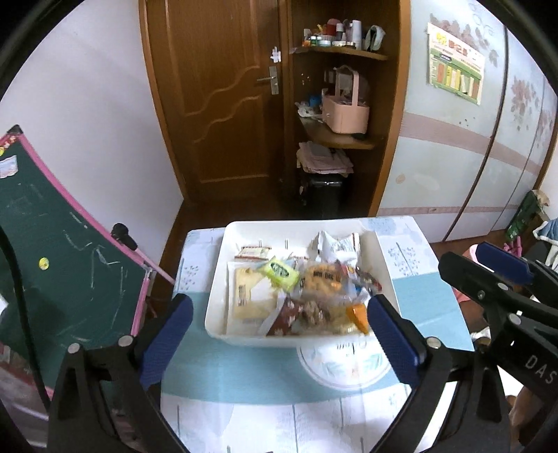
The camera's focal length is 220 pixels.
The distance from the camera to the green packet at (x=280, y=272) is 37.7 centimetres.
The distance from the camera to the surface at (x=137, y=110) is 87.6 centimetres.
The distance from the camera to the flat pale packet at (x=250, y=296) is 35.8 centimetres.
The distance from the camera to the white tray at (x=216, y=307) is 33.9 centimetres.
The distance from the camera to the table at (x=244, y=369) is 32.0 centimetres.
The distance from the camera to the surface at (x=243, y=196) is 170.4 centimetres.
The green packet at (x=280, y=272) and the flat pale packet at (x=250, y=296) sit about 6.8 centimetres from each other.
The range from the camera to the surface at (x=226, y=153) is 141.5 centimetres.
